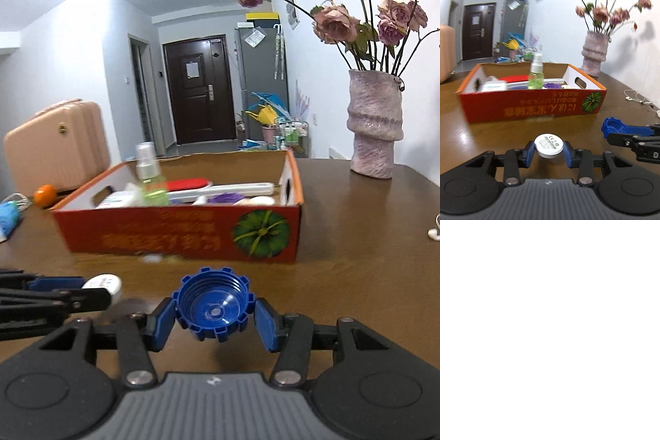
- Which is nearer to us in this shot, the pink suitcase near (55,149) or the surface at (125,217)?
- The surface at (125,217).
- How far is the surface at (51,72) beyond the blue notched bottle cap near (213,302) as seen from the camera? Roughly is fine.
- 208 cm.
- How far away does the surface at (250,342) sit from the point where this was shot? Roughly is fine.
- 19 cm.
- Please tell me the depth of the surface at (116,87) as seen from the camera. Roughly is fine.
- 261 cm.
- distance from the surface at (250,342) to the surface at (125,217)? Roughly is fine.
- 19 cm.
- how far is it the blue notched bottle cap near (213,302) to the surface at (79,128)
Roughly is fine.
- 60 cm.
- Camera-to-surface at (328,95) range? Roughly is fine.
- 135 cm.
